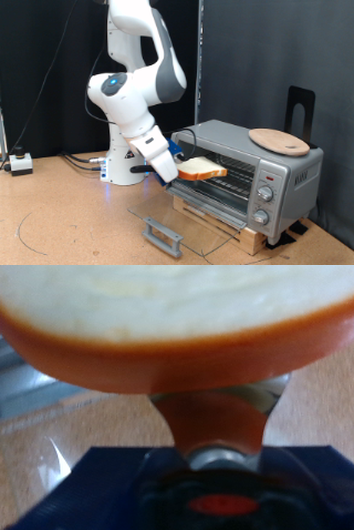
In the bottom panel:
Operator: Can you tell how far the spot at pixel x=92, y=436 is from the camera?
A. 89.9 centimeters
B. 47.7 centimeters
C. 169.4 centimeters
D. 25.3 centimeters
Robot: D
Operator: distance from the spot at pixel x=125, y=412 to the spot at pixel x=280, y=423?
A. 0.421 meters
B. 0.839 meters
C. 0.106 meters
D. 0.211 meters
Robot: C
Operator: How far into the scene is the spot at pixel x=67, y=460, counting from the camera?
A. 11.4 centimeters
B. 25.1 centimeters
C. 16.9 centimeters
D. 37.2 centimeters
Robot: B
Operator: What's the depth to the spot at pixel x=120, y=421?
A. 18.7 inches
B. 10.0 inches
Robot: B
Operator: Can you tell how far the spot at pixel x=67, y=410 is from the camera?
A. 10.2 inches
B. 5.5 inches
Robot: A
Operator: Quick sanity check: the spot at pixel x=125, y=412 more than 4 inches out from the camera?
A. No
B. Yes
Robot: B
